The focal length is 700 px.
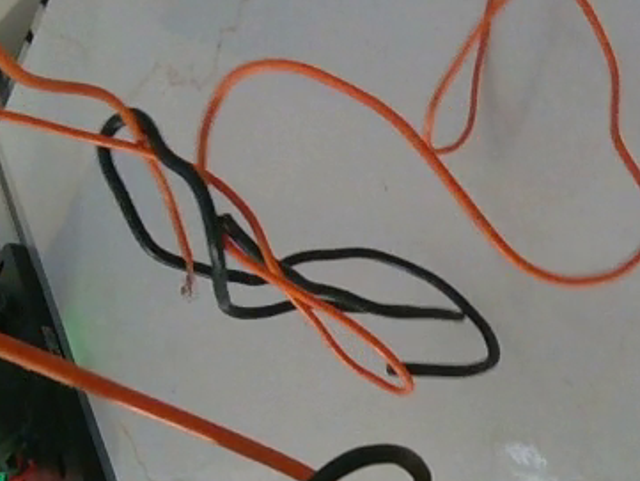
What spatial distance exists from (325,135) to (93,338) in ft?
0.567

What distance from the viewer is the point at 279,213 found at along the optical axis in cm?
25.1

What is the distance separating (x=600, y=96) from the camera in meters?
0.166

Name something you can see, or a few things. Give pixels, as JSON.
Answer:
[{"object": "orange cable", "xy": [91, 377]}]

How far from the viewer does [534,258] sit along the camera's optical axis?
17.1 cm

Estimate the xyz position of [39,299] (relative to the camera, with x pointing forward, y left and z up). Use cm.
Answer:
(39.1, 15.1, -3.2)

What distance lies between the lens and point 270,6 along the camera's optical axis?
0.278m

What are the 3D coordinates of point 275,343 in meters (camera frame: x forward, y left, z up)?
(0.240, 0.015, -0.035)

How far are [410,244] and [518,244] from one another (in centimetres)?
3.7

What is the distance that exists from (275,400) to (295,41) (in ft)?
0.423

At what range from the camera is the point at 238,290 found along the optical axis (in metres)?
0.260

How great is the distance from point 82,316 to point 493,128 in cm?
24.4

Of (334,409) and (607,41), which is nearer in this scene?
(607,41)

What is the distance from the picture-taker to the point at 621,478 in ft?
0.471

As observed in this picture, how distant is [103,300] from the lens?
1.117ft

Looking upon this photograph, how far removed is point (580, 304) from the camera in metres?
0.159

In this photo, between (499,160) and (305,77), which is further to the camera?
(305,77)

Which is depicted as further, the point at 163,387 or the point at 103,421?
the point at 103,421
